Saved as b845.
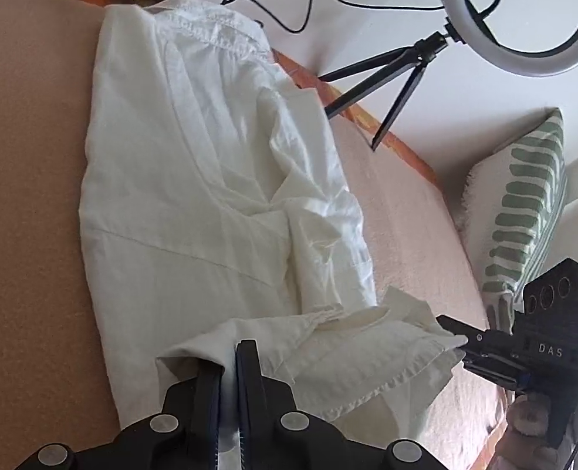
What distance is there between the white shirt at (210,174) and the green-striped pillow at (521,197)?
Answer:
About 86.3 centimeters.
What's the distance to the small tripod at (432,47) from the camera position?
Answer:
About 40.5 centimeters.
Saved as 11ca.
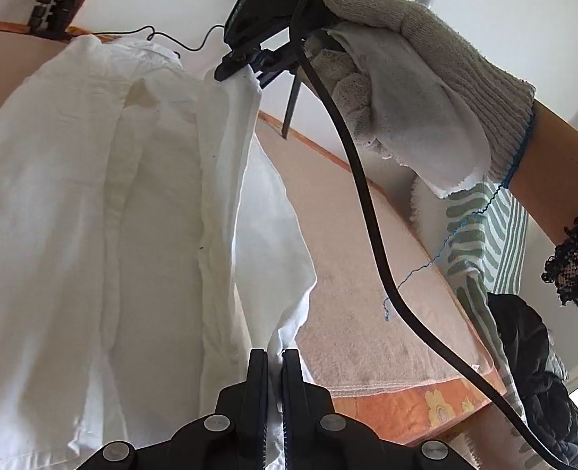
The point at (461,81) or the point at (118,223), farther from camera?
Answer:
The point at (118,223).
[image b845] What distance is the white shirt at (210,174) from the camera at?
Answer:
About 21.7 centimeters.
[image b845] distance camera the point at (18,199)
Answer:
About 14.2 centimeters.
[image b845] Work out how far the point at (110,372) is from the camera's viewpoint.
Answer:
About 13.4 centimeters.
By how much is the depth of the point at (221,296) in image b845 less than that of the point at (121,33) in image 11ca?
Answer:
28.2 centimeters.
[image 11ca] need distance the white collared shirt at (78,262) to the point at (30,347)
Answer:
About 6.1 centimeters.
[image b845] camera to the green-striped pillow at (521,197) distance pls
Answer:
About 78.1 centimeters.
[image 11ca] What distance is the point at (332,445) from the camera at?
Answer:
About 6.9 centimeters.
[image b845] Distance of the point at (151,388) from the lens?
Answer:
About 14.1 centimeters.
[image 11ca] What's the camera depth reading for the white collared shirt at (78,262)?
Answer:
About 15.5 centimeters.
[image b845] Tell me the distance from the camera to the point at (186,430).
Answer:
About 7.5 centimeters.
